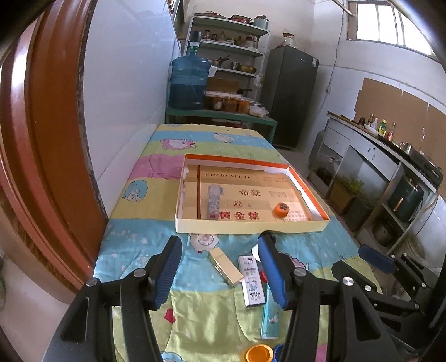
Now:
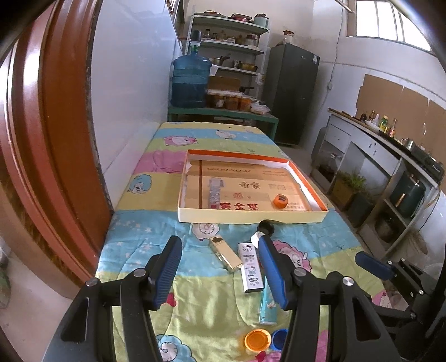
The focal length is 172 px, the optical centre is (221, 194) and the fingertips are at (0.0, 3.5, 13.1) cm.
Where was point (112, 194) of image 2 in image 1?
[106, 201]
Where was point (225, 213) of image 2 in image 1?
[224, 223]
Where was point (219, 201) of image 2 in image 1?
[218, 210]
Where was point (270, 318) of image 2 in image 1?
[272, 333]
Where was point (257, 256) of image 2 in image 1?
[258, 268]
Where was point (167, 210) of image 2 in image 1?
[164, 219]
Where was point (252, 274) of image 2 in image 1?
[253, 289]
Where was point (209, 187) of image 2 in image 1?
[208, 195]
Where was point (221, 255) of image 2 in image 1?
[221, 269]
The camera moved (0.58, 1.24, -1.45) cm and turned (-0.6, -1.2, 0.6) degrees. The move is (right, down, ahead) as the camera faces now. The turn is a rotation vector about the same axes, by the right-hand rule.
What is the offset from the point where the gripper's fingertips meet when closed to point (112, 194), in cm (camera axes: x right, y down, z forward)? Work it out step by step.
In image 1: (106, 201)
Lens distortion: too large to triangulate
Depth ≈ 26.5 cm
Right of the camera ≈ -19.7 cm
Down from the camera ≈ -0.1 cm
From the fingertips = (right, down, depth) - fingertips = (-19.7, -0.1, 26.5) - (0.0, 3.5, 13.1) = (-19.7, -3.6, 13.4) cm
Between the fingers? no
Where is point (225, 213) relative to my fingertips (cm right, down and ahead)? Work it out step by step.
In image 1: (224, 223)
Lens distortion: small
Without the rotation = (224, 223) rotated by (0.6, 1.2, -0.6) degrees = (228, 221)
Parallax in y = 221 - 213 = 8 px, too small to triangulate
Depth ≈ 27.3 cm
Right of the camera = (x - centre x) * depth / focal length = (225 - 221) * 27.3 / 172 = 0.6 cm
Down from the camera = (y - centre y) * depth / focal length = (213 - 194) * 27.3 / 172 = 3.0 cm
From the fingertips = (right, down, depth) - fingertips = (0.6, 3.0, 27.3) - (0.0, 3.5, 13.1) = (0.6, -0.5, 14.2) cm
Between the fingers? no
